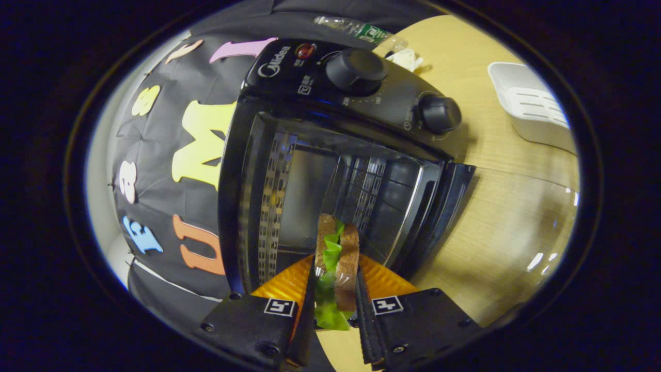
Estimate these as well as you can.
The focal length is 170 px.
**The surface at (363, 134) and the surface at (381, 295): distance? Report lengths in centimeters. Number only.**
10.4

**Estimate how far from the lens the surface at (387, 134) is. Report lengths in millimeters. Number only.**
91

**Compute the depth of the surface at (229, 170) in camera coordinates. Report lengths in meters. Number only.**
0.079

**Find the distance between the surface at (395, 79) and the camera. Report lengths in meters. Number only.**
0.074

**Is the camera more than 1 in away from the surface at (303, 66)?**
Yes

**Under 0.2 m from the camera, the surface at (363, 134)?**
Yes

